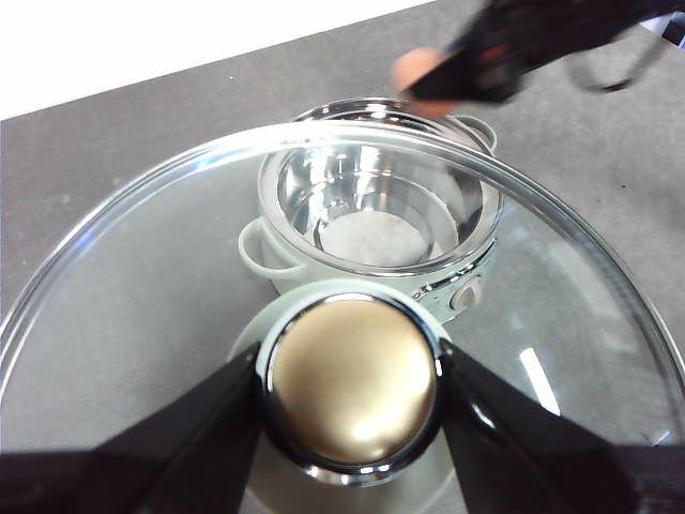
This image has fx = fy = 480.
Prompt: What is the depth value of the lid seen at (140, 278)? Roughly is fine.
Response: Roughly 55 centimeters

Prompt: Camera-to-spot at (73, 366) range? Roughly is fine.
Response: Roughly 48 centimeters

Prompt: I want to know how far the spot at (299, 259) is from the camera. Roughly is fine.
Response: Roughly 42 centimeters

